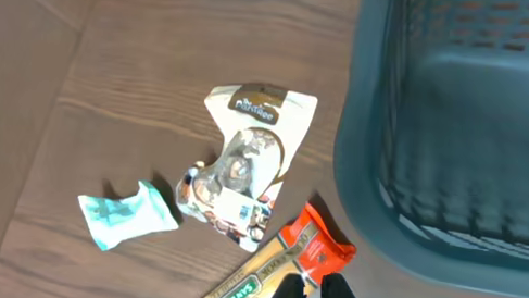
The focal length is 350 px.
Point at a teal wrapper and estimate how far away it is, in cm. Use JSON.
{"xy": [125, 212], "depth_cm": 48.6}
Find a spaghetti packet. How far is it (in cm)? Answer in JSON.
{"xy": [234, 296], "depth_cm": 44.0}
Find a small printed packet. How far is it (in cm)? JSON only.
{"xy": [223, 193], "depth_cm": 46.2}
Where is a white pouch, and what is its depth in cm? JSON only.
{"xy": [252, 123], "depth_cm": 48.3}
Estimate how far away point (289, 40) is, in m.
0.536
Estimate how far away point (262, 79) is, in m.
0.529
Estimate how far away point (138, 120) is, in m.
0.545
